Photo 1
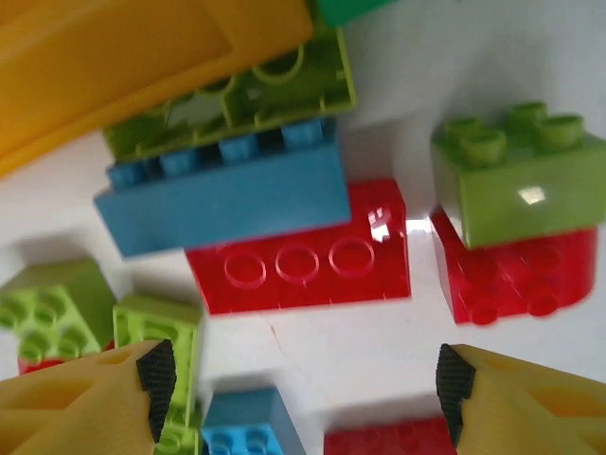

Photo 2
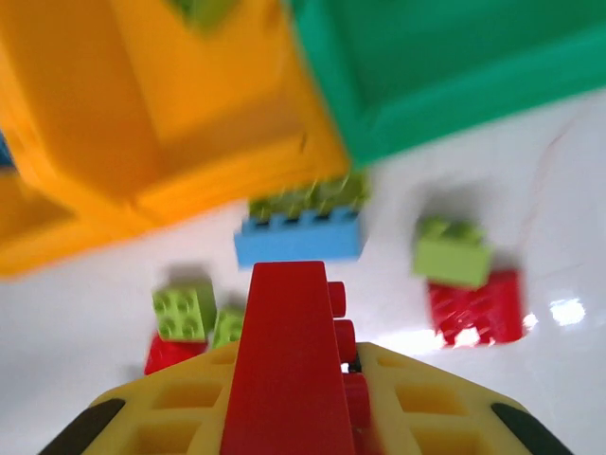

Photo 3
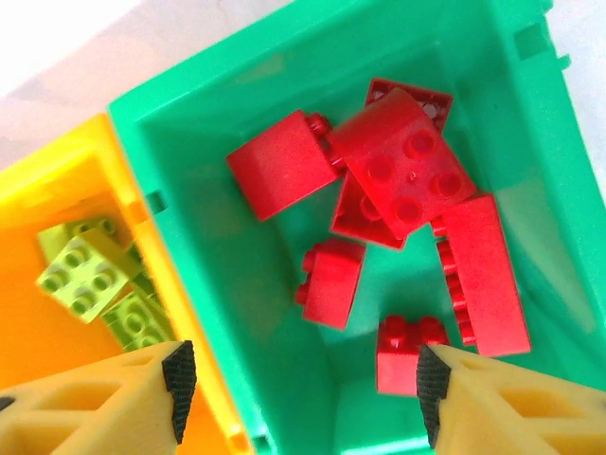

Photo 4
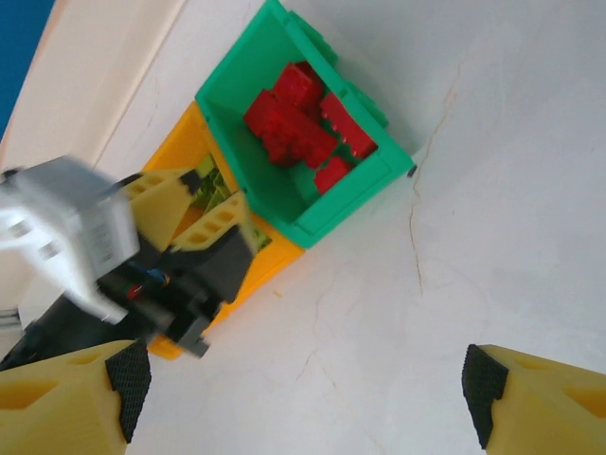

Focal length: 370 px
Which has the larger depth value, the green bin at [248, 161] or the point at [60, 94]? The point at [60, 94]
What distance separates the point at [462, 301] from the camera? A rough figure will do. 0.28 m
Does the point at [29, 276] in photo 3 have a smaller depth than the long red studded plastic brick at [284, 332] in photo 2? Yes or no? No
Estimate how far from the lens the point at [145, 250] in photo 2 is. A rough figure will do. 0.25 m
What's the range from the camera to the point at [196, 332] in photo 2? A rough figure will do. 0.23 m
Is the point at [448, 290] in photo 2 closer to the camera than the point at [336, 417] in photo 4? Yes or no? Yes
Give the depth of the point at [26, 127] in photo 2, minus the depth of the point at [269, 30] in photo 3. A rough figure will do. 0.05 m
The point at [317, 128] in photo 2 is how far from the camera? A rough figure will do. 0.15 m
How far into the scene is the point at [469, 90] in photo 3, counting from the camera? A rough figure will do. 0.13 m
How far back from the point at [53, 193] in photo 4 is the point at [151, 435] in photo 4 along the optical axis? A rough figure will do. 0.37 m
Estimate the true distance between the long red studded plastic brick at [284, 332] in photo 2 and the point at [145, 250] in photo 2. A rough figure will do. 0.20 m
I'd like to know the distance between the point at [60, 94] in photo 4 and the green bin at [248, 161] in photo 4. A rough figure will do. 0.40 m
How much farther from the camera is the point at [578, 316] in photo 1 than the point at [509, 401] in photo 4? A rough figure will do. 0.06 m
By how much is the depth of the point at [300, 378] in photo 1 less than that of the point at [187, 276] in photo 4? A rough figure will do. 0.04 m
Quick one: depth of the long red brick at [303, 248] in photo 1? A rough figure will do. 0.11 m
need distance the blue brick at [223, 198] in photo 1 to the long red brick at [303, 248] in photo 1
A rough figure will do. 0.03 m
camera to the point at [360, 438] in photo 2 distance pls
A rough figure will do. 0.06 m
